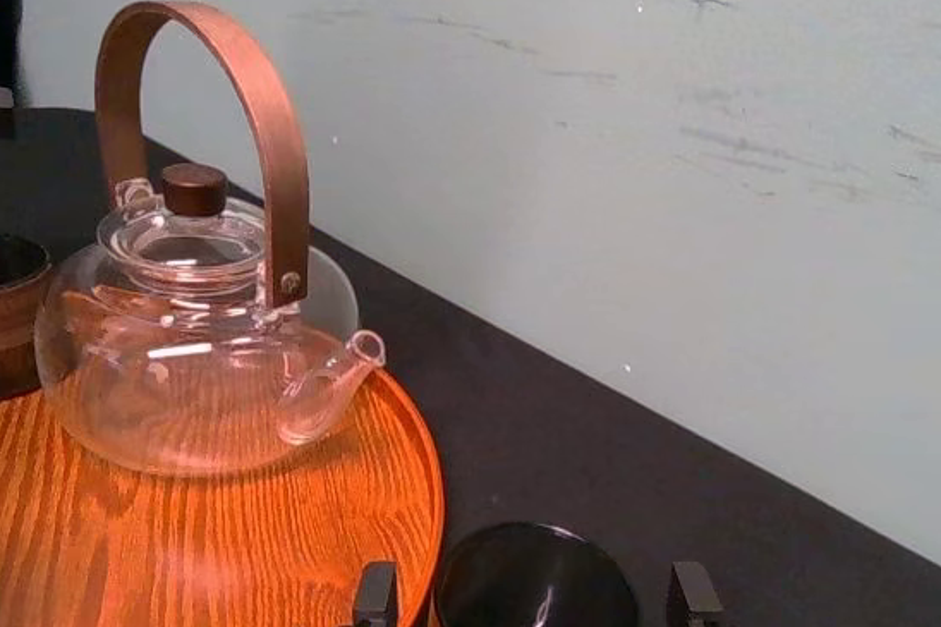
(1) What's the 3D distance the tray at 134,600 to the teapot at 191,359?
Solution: ~9.4 cm.
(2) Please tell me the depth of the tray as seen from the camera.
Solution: ~24.8 cm.
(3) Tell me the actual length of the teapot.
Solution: ~18.6 cm.
